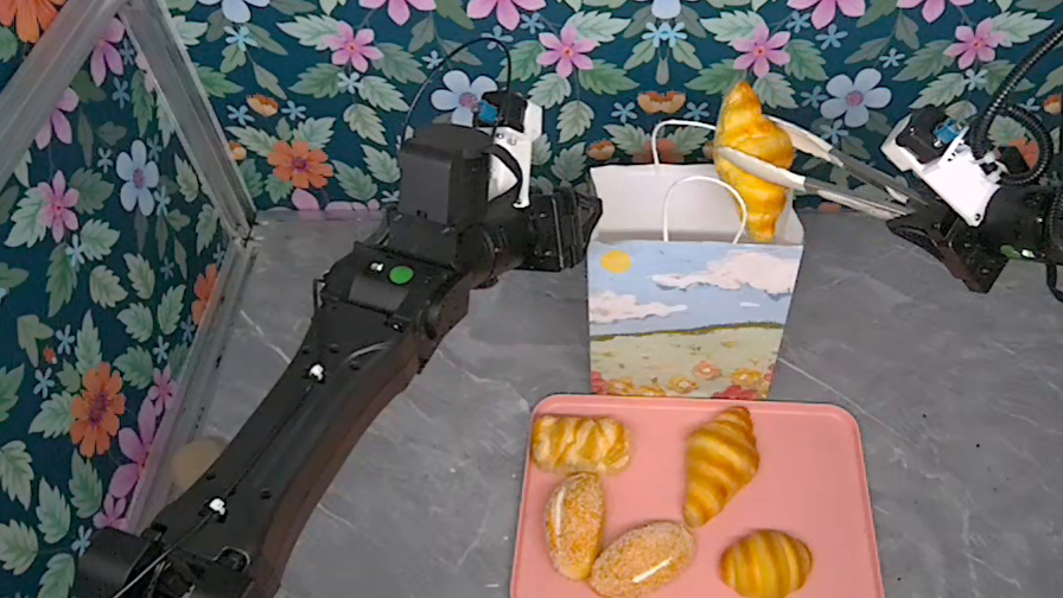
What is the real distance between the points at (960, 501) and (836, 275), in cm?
33.4
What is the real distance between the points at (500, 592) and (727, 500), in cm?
25.9
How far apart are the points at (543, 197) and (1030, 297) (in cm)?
75.6
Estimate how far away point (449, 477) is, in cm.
98.2
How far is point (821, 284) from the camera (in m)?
1.16
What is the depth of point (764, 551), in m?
0.87
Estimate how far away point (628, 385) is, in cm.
102.2
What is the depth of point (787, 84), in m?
1.11
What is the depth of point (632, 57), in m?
1.08
